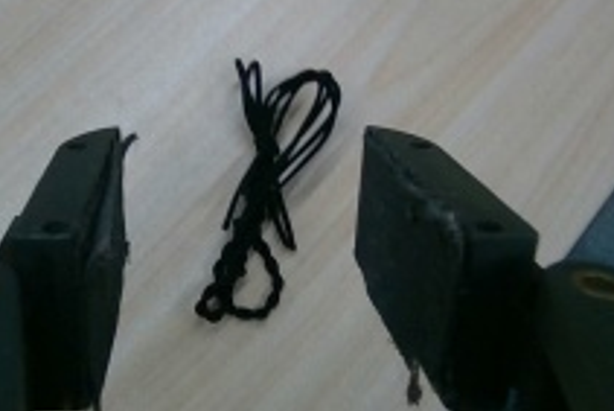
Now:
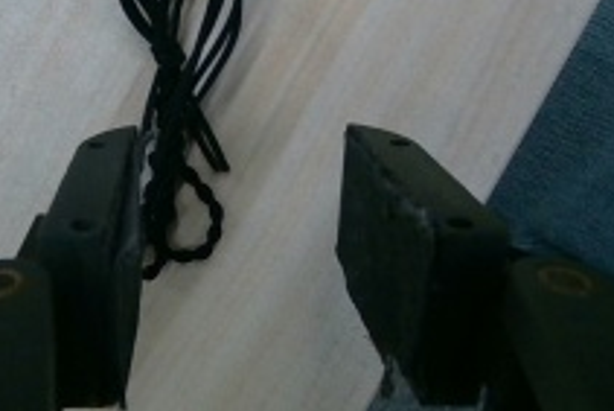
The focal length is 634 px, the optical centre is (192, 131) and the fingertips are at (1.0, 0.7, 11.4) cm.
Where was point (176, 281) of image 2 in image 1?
[231, 336]
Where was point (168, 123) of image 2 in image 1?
[255, 200]
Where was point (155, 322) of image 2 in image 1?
[203, 370]
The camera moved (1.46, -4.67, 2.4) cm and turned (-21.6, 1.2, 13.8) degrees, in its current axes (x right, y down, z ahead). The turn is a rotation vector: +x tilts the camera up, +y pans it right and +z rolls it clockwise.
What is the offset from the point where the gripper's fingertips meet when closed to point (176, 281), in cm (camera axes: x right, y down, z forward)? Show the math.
In image 1: (231, 336)
Lens distortion: small
Without the rotation = (231, 336) rotated by (21.6, -1.2, -13.8) degrees = (234, 79)
Shift in y = 79 - 281 = -202 px
Pixels from centre = 79 - 131 = -52 px
Depth = (focal length × move down - pixels from centre × move ahead) / shift = (634 × (-4.67) - (-52) × 2.4) / (-202) = (-2960.78 - (-124.8)) / (-202) = -2835.98 / (-202) = 14.0 cm
Right of the camera = (x - centre x) × depth / focal length = (176 - 192) × 14.0 / 634 = -0.4 cm
Down from the camera = (y - centre y) × depth / focal length = (281 - 131) × 14.0 / 634 = 3.3 cm
Offset = (right, down, depth) - fingertips = (-0.4, 3.3, 14.0) - (1.0, 0.7, 11.4) = (-1.4, 2.6, 2.6) cm
Between the fingers? no
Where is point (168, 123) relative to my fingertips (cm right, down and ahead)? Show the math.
In image 1: (255, 200)
Lens distortion: small
Without the rotation = (255, 200) rotated by (21.6, -1.2, -13.8) degrees = (229, -57)
Shift in y = -57 - 123 = -180 px
Pixels from centre = -57 - 131 = -188 px
Depth = (focal length × move down - pixels from centre × move ahead) / shift = (634 × (-4.67) - (-188) × 2.4) / (-180) = (-2960.78 - (-451.2)) / (-180) = -2509.58 / (-180) = 13.9 cm
Right of the camera = (x - centre x) × depth / focal length = (168 - 192) × 13.9 / 634 = -0.5 cm
Down from the camera = (y - centre y) × depth / focal length = (123 - 131) × 13.9 / 634 = -0.2 cm
Offset = (right, down, depth) - fingertips = (-0.5, -0.2, 13.9) - (1.0, 0.7, 11.4) = (-1.5, -0.9, 2.5) cm
Between the fingers? no
